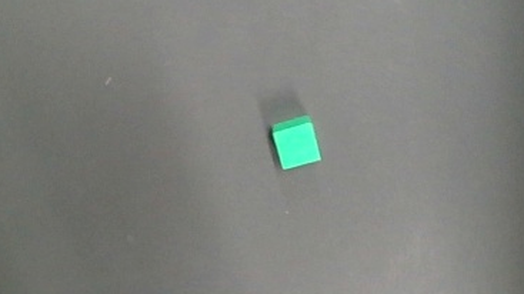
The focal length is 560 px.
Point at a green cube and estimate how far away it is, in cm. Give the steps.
Position in the image: (293, 134)
Edge pixels: (289, 121), (302, 165)
Apparent size = sqrt((302 - 289)^2 + (165 - 121)^2) = 46 px
Real size ≈ 4.3 cm
Distance = focal length * real size / apparent size = 560 * 4.3 / 46 = 52.3 cm
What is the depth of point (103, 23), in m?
0.496
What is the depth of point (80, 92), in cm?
51.8
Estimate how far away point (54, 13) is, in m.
0.495
